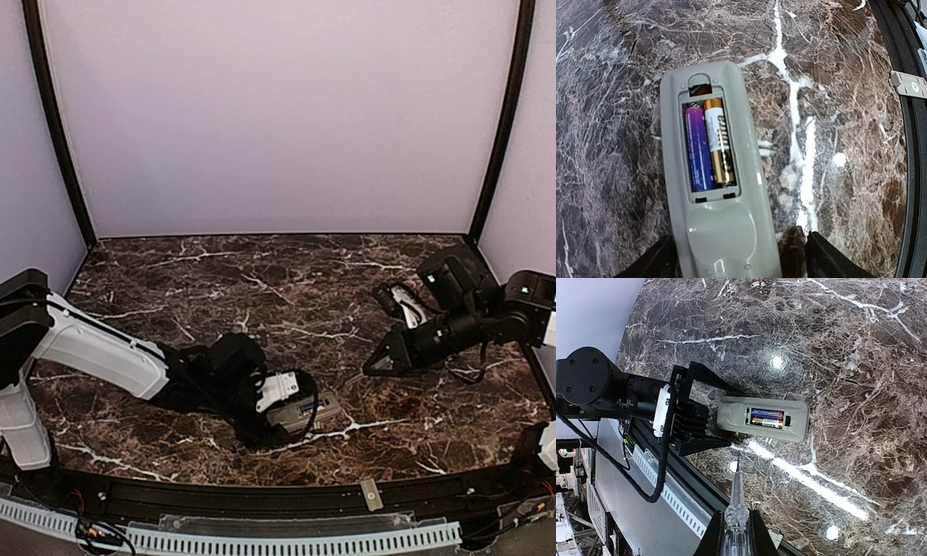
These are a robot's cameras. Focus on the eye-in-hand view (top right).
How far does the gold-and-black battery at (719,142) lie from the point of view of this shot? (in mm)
About 93 mm.
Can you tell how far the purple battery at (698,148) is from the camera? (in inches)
About 3.6 in.
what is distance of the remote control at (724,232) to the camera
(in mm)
About 82 mm.
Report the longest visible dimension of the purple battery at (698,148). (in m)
About 0.041 m.
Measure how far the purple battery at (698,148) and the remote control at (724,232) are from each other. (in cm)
About 4.1 cm.
